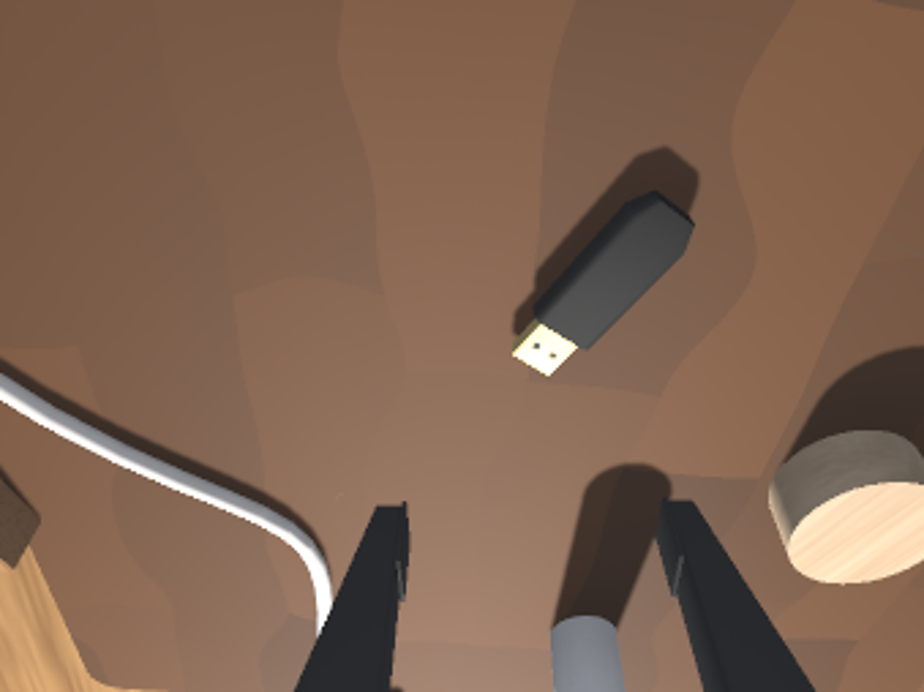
How big is the sideways gap from the hand to the USB stick at (x=606, y=279), and which way?
0.018 metres to the right
How far into the scene is the USB stick at (x=606, y=279), counting from the camera?
0.171 metres
Operator question: is the cylinder at (x=859, y=508) to the gripper's left in this view?
No
Camera-to-cylinder at (x=859, y=508) range?
0.205 metres
Do I correct left or right to get aligned with the point at (x=216, y=219)?
Left
L/R offset to the point at (x=486, y=363) from the tips?
0.009 metres to the left
How far away does the point at (x=216, y=219) sit from the point where this was shot?
0.168 metres
